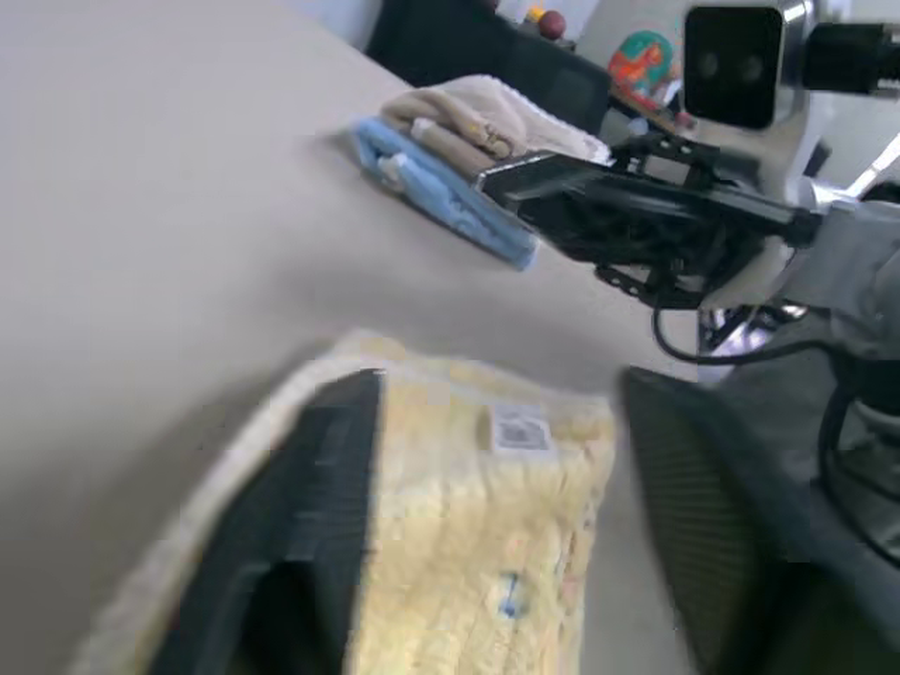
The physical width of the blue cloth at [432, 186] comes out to 3.5 cm.
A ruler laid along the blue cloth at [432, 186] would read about 16.9 cm.
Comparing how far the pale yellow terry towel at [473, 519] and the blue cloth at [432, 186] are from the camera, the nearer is the pale yellow terry towel.
